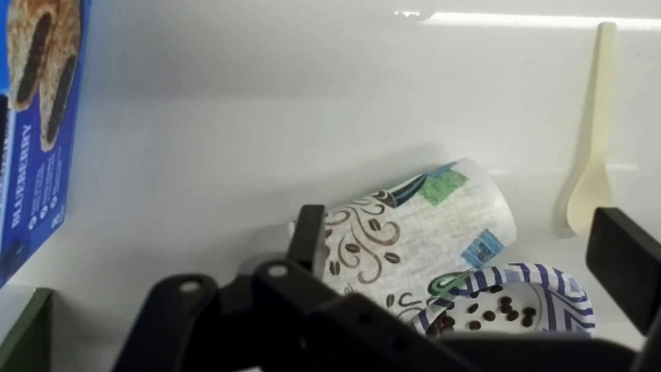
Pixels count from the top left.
the coffee cup at column 415, row 230 depth (from camera): 0.28m.
farther of the spoon at column 599, row 131 and the white counter at column 266, row 30: The spoon.
viewer distance to the patterned bowl at column 571, row 298: 0.33m.
point column 105, row 162 z distance from camera: 0.29m.
the spoon at column 599, row 131 to the patterned bowl at column 571, row 298 straight line: 0.12m.
point column 172, row 200 depth from viewpoint: 0.31m.
